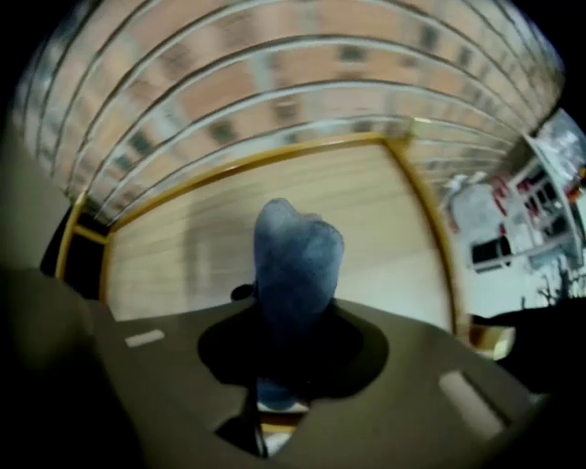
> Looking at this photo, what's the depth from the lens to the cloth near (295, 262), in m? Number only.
0.073
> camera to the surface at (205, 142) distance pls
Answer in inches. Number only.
6.3
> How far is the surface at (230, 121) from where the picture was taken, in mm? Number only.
144
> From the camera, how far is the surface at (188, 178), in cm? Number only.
20.4
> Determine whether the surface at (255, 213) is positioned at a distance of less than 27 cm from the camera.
yes
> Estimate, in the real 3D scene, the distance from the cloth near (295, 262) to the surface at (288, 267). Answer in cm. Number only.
0.4
